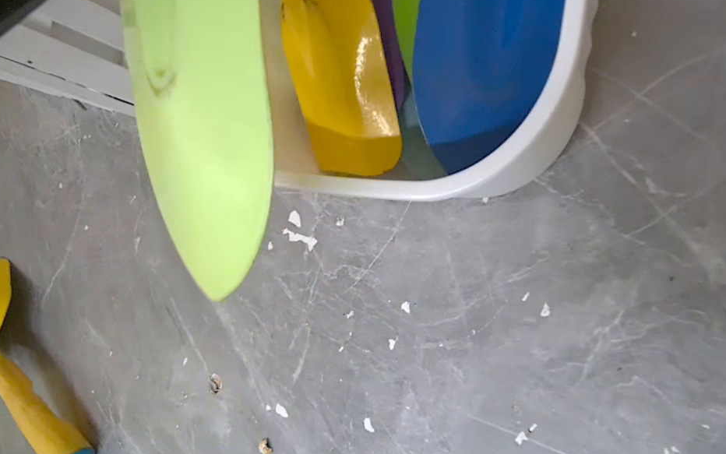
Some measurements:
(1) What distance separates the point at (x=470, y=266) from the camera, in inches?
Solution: It's roughly 9.1 inches from the lens.
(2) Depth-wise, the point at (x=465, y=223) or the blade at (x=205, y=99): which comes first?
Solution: Pretty sure it's the blade at (x=205, y=99).
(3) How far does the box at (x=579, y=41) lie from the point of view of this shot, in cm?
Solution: Approximately 15.3 centimetres.
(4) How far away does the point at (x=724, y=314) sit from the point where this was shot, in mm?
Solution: That's 179 millimetres.
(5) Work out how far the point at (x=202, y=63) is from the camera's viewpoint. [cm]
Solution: Depth: 14.0 centimetres.
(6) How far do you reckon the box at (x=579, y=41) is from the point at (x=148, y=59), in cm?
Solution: Approximately 12.4 centimetres.
